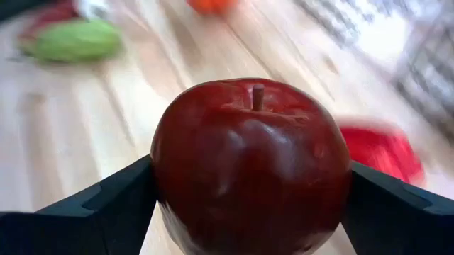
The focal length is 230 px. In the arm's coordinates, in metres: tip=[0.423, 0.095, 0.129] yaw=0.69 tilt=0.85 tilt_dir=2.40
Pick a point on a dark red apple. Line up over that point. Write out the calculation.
Dark red apple: pixel (252, 163)
Going straight down, the gripper lands at: (248, 165)
Offset right in the picture ≈ 0.003 m
Offset up in the picture ≈ -0.013 m
Picture right, in the arm's axes = (cos(yaw), sin(yaw)) = (cos(0.69), sin(0.69)) = (0.771, 0.637)
Picture up, in the arm's axes = (-sin(yaw), cos(yaw)) = (-0.637, 0.771)
Move = offset right × picture right + offset up × picture up = 0.003 × (0.771, 0.637) + (-0.013) × (-0.637, 0.771) = (0.011, -0.008) m
Target = tip + move = (0.423, 0.095) + (0.011, -0.008) = (0.434, 0.087) m
Distance to move = √(0.011² + (-0.008)²) = 0.014 m
Lined up already (within 0.02 m)? 0.014 < 0.02, so yes
